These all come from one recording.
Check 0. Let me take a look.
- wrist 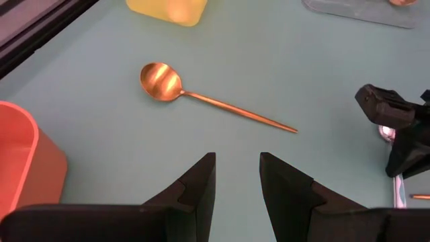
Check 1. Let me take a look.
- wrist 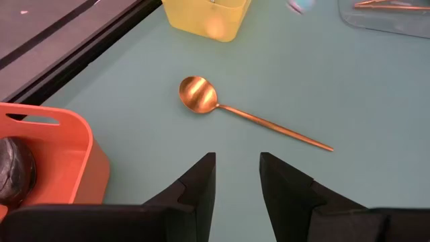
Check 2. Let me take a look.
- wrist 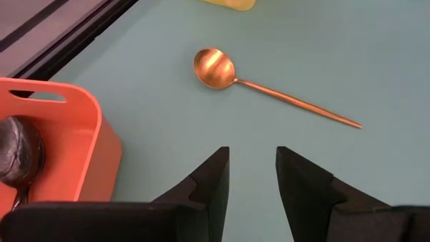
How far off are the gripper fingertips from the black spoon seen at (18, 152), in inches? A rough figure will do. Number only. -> 9
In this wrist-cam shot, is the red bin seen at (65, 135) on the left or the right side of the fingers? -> left
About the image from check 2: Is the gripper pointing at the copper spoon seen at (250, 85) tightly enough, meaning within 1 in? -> yes
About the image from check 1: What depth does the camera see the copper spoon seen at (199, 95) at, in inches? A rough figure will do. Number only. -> 11
